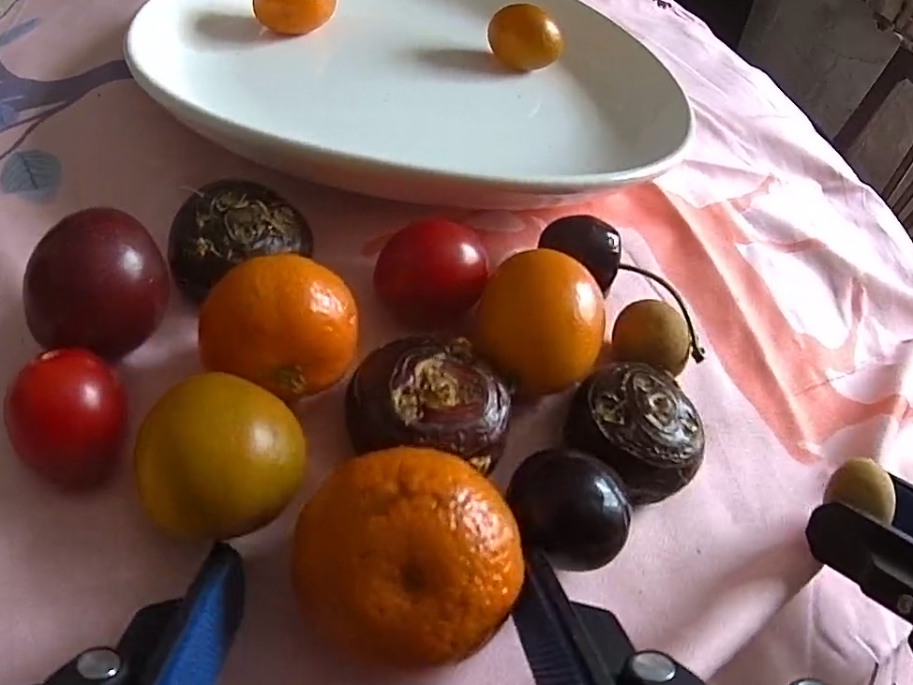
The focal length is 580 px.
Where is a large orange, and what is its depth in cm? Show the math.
Pixel: (543, 317)
Opposite edges: (494, 272), (592, 369)
Apparent size = √((592 - 494)² + (369 - 272)²) = 138 px
Real size ≈ 3.6 cm
Distance from the camera = focal length × real size / apparent size = 580 × 3.6 / 138 = 15.1 cm
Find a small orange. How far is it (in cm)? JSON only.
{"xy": [408, 566], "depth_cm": 9.6}
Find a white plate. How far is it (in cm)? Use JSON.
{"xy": [397, 101], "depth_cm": 21.8}
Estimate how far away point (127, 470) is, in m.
0.132
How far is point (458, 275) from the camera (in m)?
0.151
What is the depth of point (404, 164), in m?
0.149
